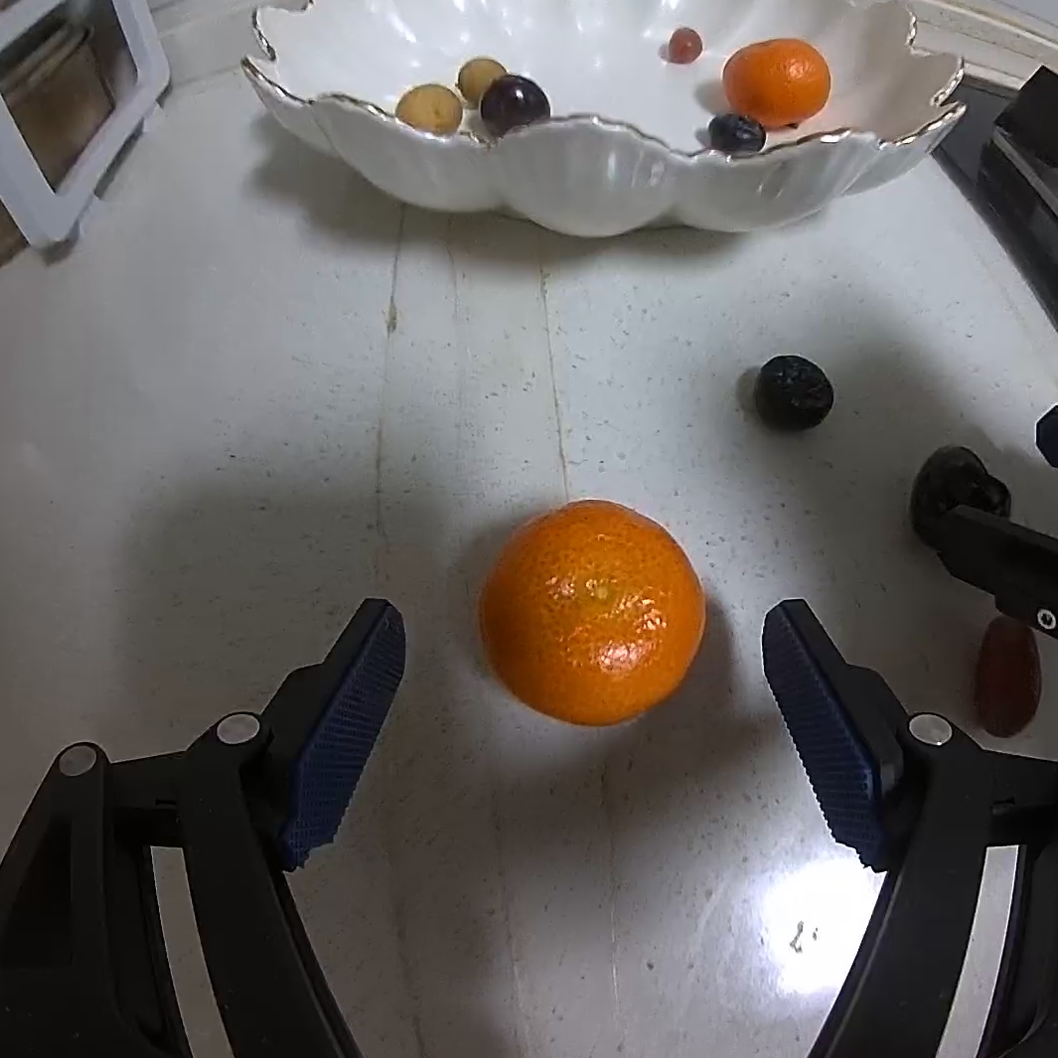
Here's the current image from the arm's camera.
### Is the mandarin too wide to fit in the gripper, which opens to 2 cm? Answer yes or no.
yes

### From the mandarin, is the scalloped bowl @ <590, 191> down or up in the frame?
up

